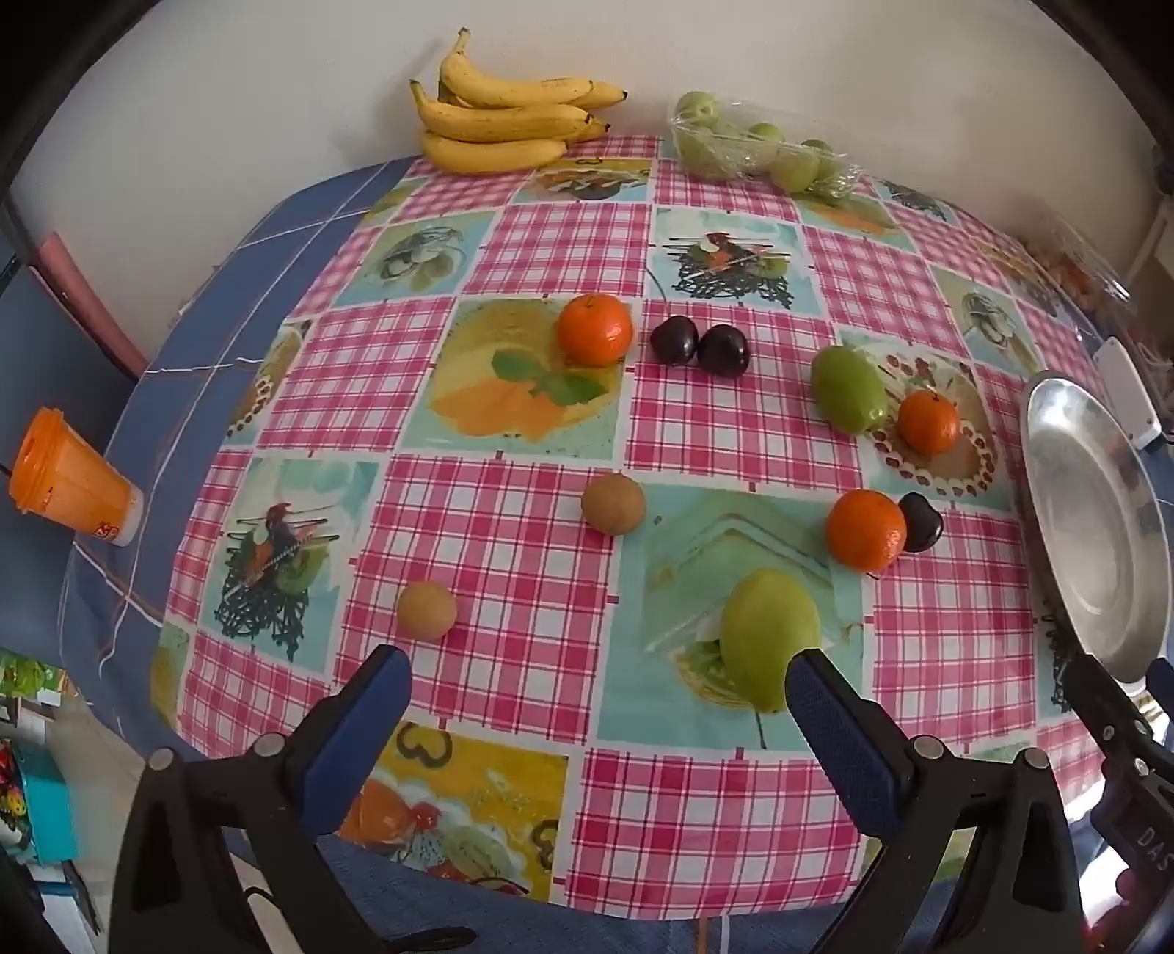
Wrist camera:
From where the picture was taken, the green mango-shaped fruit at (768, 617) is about 14.6 centimeters away.
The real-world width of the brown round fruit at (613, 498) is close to 2.6 centimeters.
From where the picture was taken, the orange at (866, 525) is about 16.0 centimeters away.
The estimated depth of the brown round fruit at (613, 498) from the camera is 18.3 centimeters.
